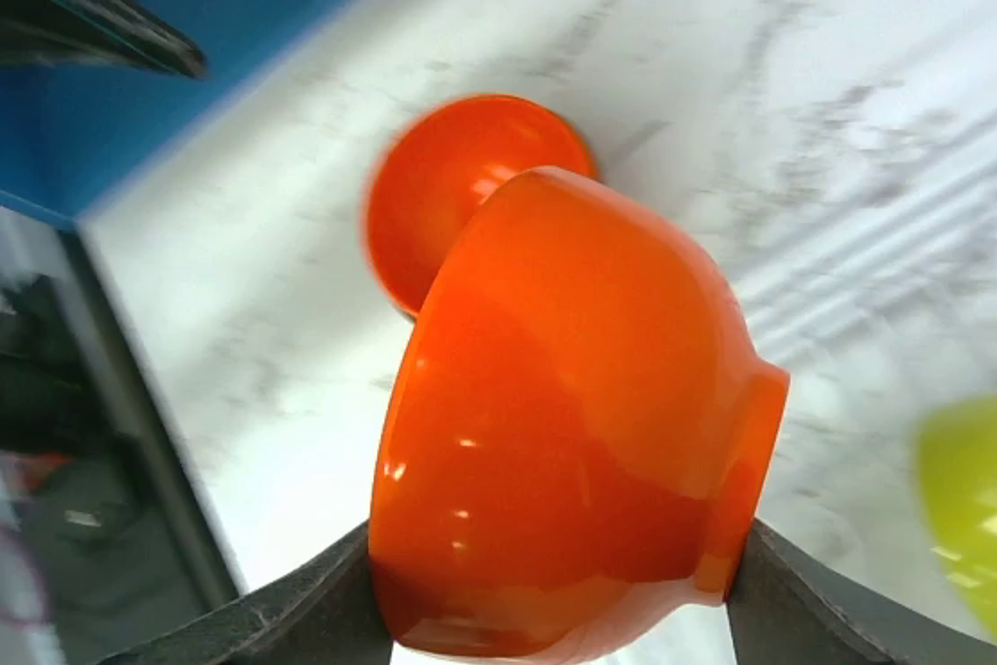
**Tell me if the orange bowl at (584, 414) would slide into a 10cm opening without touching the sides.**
Yep.

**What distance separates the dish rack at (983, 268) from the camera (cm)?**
About 34.5cm.

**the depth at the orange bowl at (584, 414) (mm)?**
About 111mm.

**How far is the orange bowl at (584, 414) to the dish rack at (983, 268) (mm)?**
About 318mm.

